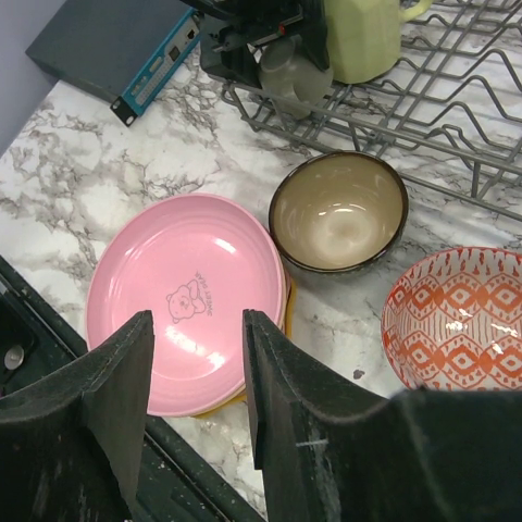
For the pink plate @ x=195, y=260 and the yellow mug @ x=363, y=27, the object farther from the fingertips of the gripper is the yellow mug.
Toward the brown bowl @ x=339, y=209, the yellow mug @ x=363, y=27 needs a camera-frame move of 0.022 m to the left, 0.168 m down and 0.006 m forward.
